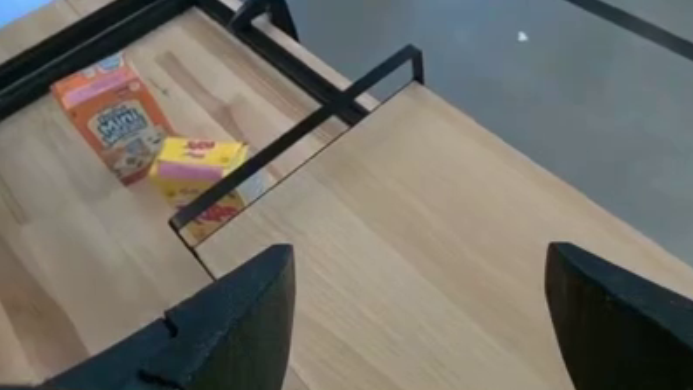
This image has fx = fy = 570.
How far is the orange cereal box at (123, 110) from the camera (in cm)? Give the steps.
Real size ≈ 7.0 cm
Edges: (86, 138), (149, 93)
Size in the image = √((149 − 86)² + (138 − 93)²) = 77 px
Distance = focal length × real size ÷ size in the image = 570 × 7.0 ÷ 77 = 51.8 cm
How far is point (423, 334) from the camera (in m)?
0.310
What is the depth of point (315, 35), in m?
2.072
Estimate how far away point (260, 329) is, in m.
0.084
